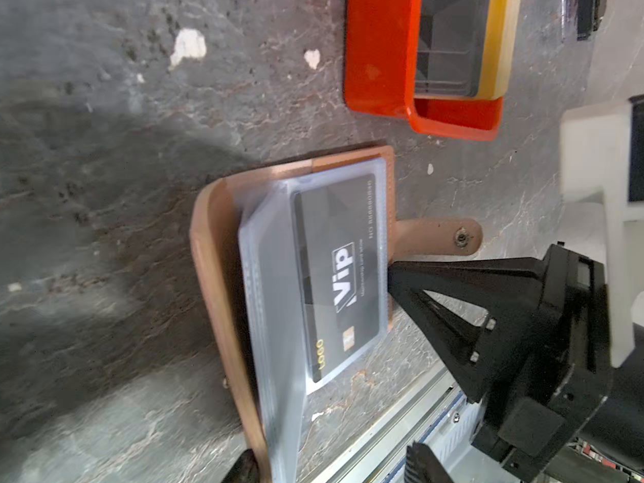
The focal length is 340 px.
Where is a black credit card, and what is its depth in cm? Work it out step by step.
Position in the image: (335, 213)
Edge pixels: (333, 183), (348, 358)
Span in the image = sqrt((348 - 333)^2 + (358 - 183)^2) = 176 px
True span: about 8.5 cm
Distance = focal length * true span / span in the image = 340 * 8.5 / 176 = 16.4 cm
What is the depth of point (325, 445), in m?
0.201
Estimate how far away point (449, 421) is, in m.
0.342
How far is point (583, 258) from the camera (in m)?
0.184
